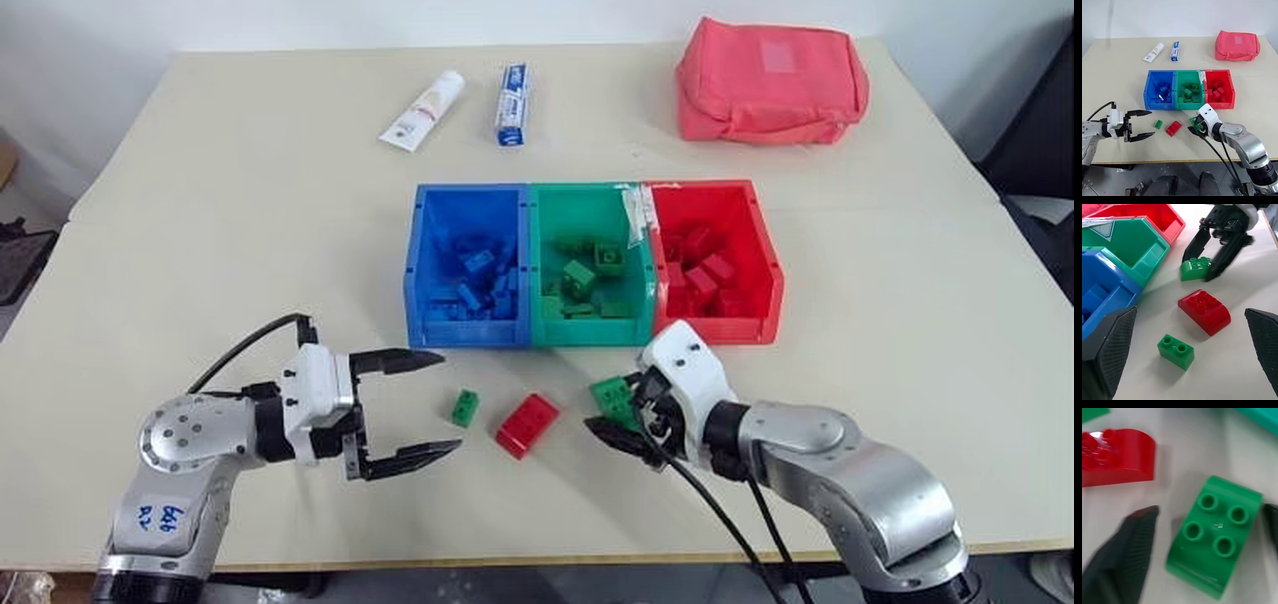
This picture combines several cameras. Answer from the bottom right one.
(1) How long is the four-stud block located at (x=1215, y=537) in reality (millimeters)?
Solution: 54
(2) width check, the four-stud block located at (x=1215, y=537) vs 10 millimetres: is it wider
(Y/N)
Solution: Y
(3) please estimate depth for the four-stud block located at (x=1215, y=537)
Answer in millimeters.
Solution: 83
